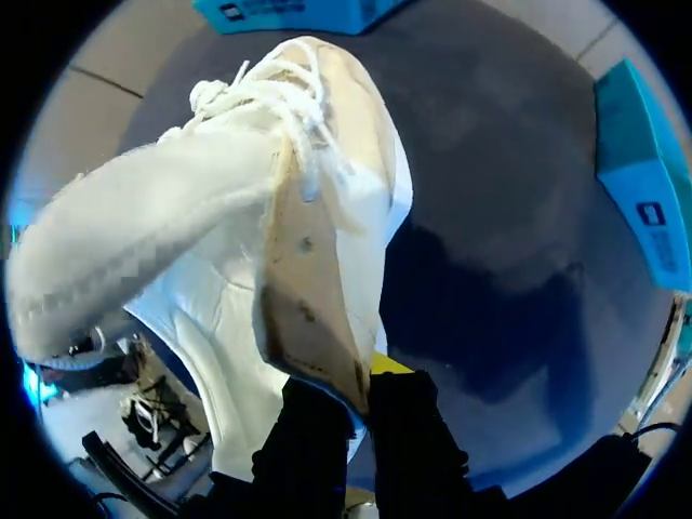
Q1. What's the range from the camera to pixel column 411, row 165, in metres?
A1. 0.213 m or so.

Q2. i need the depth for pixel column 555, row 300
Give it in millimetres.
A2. 202 mm.

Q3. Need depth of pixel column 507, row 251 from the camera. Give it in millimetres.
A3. Looks like 207 mm.

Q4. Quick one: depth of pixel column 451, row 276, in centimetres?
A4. Estimated at 21.7 cm.

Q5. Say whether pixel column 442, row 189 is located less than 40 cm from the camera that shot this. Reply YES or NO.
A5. YES

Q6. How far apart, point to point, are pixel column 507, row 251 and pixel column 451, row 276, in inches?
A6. Close to 2.8 in.

